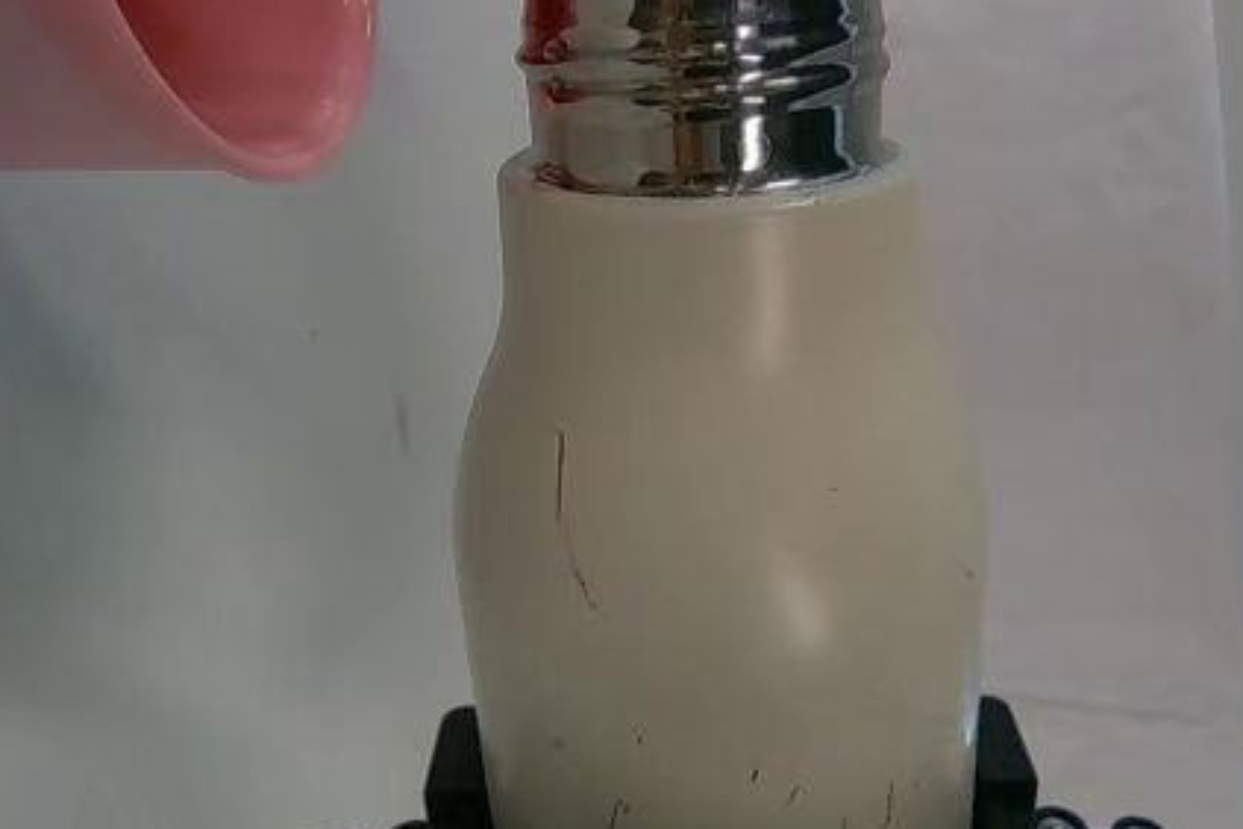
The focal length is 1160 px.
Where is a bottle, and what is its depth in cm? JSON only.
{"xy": [721, 536], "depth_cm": 11.9}
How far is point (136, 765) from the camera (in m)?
0.226
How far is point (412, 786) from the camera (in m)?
0.350
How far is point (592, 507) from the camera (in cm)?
12.2
